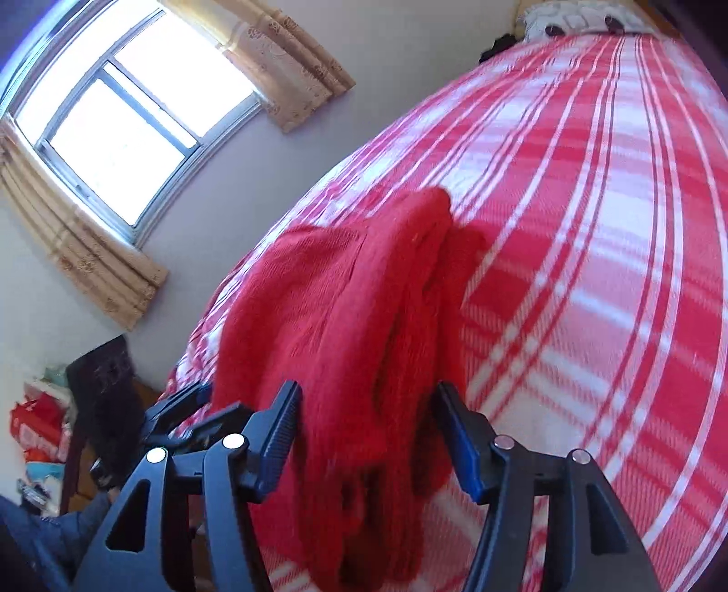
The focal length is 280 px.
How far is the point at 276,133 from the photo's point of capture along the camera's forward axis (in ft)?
3.46

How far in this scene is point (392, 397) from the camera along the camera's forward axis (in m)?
0.11

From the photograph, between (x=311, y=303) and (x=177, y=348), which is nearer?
(x=311, y=303)

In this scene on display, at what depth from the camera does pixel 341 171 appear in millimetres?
473

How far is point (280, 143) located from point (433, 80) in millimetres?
1013

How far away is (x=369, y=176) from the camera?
0.37 m

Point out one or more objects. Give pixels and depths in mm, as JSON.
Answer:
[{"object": "bunched red knit", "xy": [364, 318], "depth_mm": 115}]

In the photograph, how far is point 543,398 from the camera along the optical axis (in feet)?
0.35

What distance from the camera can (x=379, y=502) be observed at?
10.0 centimetres

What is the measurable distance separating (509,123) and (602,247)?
0.23 meters

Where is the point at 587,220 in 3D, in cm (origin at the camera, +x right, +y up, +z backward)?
(14.6, 6.2, -13.5)

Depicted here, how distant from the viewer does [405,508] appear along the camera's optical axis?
0.328 feet

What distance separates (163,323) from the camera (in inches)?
44.80

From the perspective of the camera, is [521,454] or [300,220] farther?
[300,220]

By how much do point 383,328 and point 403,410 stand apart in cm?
3.5

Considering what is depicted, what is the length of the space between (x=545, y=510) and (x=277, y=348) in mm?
176

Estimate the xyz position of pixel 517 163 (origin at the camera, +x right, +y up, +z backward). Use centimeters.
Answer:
(14.0, 14.0, -20.6)

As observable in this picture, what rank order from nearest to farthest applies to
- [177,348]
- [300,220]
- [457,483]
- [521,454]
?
[521,454] → [457,483] → [300,220] → [177,348]
